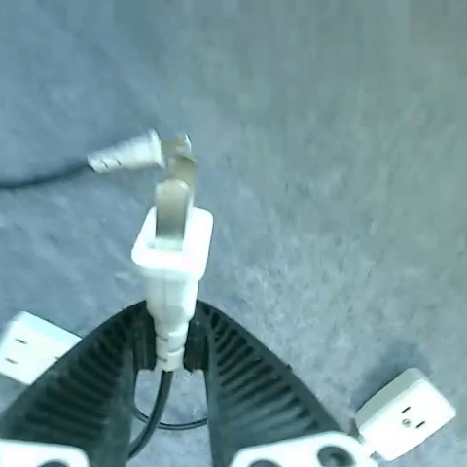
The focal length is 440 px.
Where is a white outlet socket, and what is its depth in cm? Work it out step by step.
Location: (26, 347)
Endpoints: (19, 381), (48, 321)
Size in the image = √((48 - 19)² + (381 - 321)²) = 67 px
Actual size ≈ 3.4 cm
Depth = focal length · actual size / size in the image = 440 · 3.4 / 67 = 22.3 cm
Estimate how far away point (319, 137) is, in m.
0.244
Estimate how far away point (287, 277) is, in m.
0.252
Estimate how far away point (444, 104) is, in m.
0.248
